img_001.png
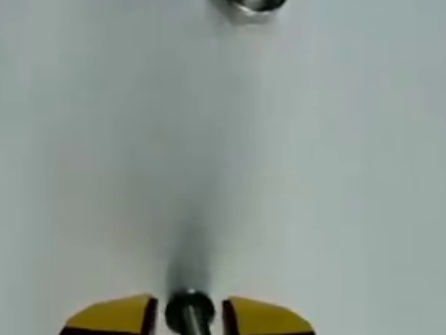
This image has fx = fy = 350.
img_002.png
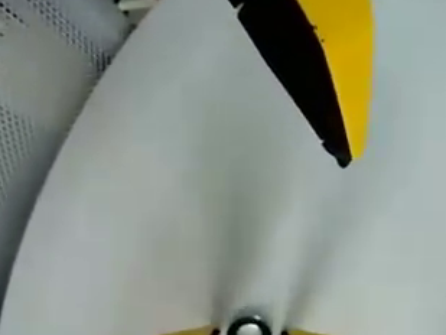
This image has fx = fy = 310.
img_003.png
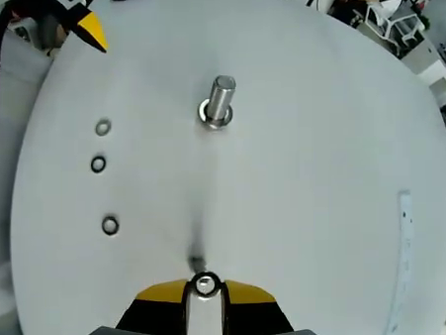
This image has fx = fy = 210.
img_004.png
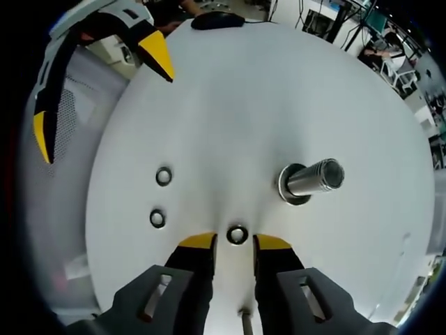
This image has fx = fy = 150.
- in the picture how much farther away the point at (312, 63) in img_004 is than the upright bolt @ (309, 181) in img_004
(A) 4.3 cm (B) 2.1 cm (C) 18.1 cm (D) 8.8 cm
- (D)
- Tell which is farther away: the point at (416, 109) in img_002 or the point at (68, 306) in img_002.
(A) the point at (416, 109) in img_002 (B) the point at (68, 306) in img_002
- (A)
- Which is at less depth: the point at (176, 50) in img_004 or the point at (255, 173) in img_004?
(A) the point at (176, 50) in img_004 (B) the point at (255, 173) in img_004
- (B)
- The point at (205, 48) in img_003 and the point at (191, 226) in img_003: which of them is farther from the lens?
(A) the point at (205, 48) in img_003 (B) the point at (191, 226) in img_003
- (A)
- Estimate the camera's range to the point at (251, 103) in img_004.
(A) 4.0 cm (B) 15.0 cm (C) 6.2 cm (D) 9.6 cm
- (B)
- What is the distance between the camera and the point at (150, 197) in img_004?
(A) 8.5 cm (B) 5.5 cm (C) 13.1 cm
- (C)
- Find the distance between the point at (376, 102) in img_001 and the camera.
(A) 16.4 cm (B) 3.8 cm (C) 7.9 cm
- (A)
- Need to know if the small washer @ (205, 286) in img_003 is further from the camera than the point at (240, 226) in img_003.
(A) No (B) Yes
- (A)
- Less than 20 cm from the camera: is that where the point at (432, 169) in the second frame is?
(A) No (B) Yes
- (B)
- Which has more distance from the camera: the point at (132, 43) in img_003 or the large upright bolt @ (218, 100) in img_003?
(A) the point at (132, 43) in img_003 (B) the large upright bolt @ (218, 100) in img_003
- (A)
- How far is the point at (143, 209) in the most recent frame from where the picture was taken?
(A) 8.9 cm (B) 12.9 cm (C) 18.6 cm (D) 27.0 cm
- (B)
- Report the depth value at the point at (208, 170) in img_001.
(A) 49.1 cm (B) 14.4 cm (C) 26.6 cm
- (B)
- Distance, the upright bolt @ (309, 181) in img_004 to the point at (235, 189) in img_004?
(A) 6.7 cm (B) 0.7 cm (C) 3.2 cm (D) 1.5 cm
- (A)
